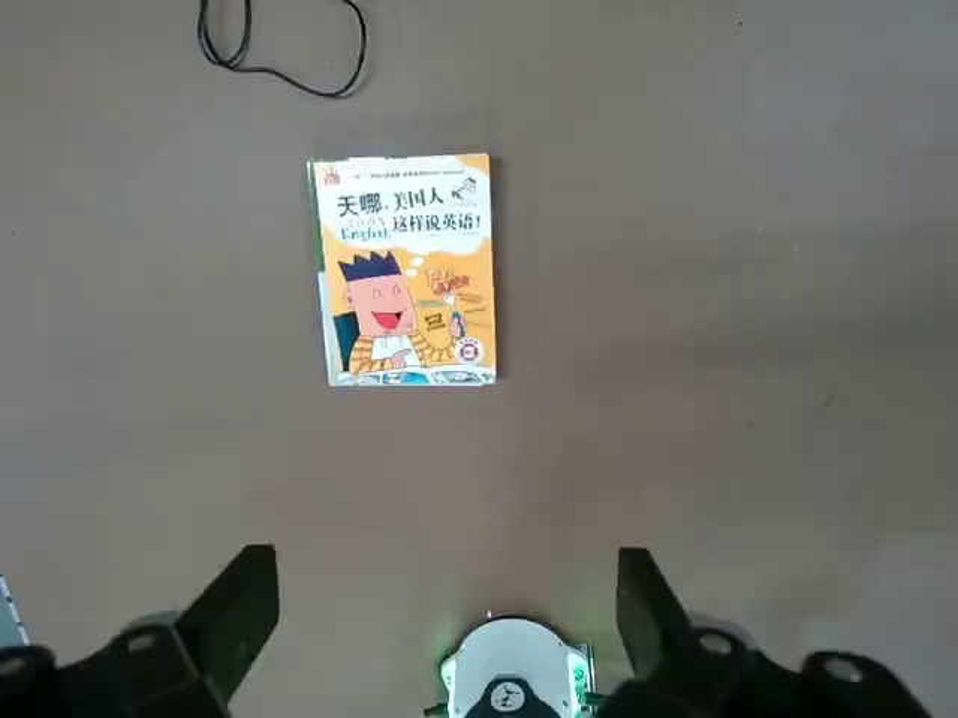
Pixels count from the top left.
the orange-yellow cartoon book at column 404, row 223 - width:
7.2 in
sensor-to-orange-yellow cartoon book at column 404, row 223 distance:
23.1 in
